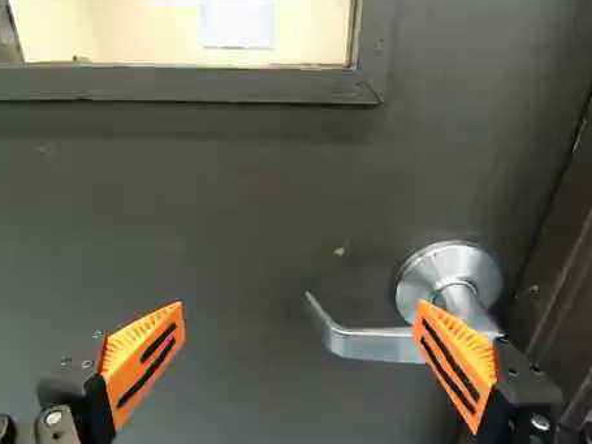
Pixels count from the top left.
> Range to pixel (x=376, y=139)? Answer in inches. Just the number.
8.5
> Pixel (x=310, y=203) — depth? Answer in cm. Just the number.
23.3
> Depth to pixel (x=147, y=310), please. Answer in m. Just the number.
0.273
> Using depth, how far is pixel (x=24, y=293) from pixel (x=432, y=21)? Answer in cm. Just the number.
38.1
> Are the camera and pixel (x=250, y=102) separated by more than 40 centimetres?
no
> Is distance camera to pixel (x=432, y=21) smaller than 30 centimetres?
yes
